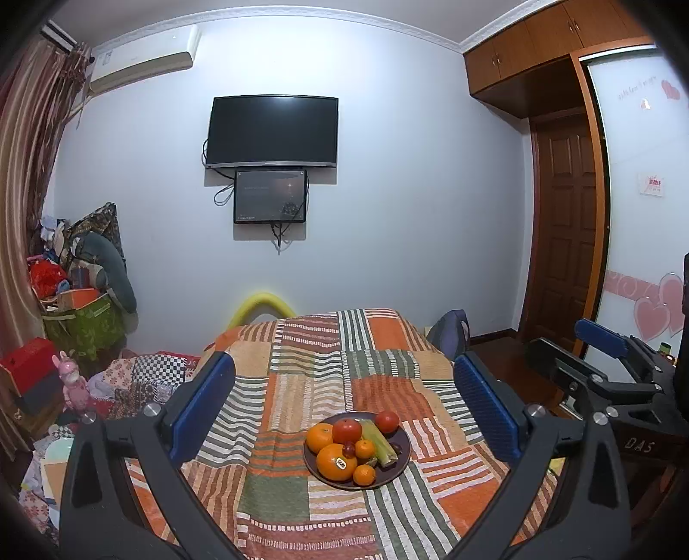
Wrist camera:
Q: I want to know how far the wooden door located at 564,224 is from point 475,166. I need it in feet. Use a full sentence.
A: From the wooden door located at 564,224 to point 475,166 it is 2.8 feet.
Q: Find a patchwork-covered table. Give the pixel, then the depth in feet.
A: 301,387, 1.9 feet
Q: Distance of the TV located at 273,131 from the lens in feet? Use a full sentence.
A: In camera coordinates, the TV located at 273,131 has a depth of 4.0 feet.
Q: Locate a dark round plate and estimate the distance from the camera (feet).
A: 398,467, 1.2 feet
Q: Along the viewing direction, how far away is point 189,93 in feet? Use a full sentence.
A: The depth of point 189,93 is 3.6 feet.
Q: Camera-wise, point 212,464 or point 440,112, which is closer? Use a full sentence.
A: Point 212,464 and point 440,112 differ in depth, and the closer of them is point 212,464.
